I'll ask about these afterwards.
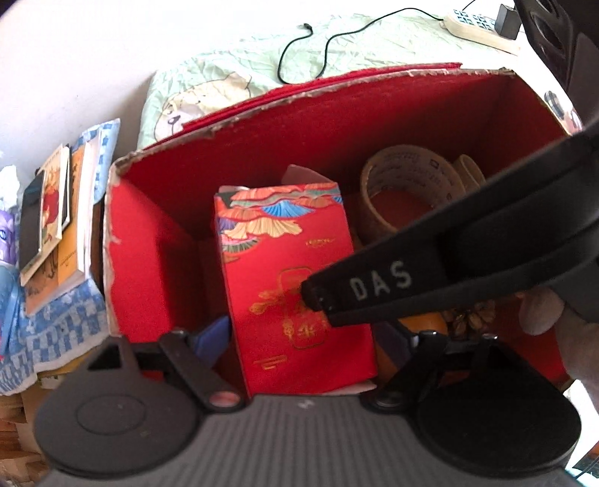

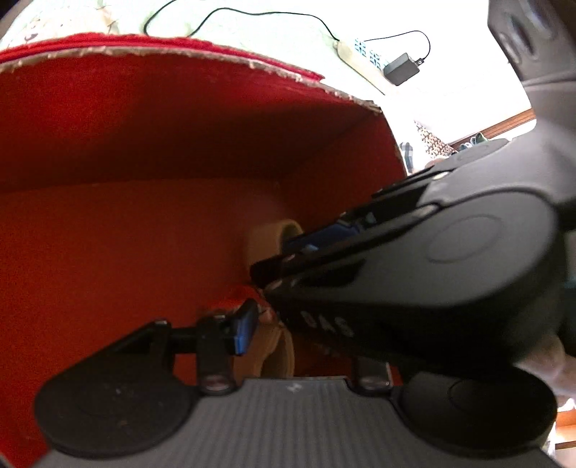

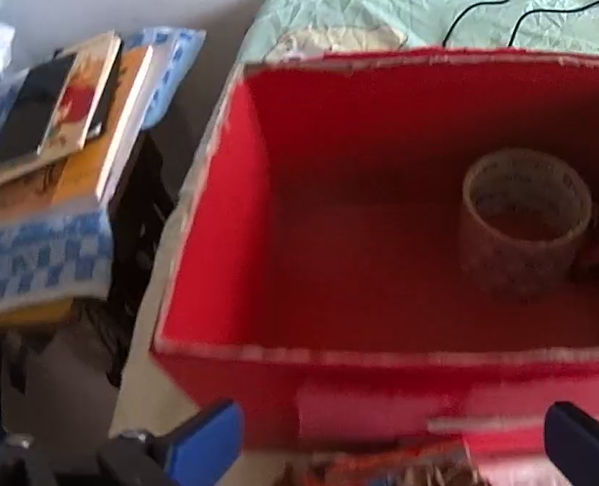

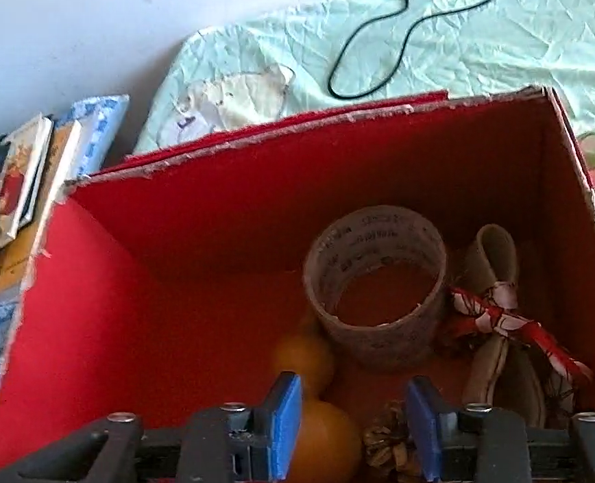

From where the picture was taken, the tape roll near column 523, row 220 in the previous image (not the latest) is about 357mm away.
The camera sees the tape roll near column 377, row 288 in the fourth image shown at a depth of 332mm.
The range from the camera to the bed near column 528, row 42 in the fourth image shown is 435mm.
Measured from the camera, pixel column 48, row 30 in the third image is 742mm away.
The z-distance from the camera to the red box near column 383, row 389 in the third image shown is 196mm.
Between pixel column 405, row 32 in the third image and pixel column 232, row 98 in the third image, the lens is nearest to pixel column 232, row 98 in the third image.
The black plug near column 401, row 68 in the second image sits 405mm from the camera.
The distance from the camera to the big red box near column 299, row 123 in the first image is 157mm.
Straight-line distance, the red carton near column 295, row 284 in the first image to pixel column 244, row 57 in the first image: 406mm.
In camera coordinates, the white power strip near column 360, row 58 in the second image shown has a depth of 411mm.
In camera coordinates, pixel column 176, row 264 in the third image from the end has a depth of 185mm.
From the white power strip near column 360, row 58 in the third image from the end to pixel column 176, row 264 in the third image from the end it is 473mm.
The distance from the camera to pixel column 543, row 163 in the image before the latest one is 321mm.
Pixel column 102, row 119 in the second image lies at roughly 99mm from the camera.
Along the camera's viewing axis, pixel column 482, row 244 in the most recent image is 281mm out.
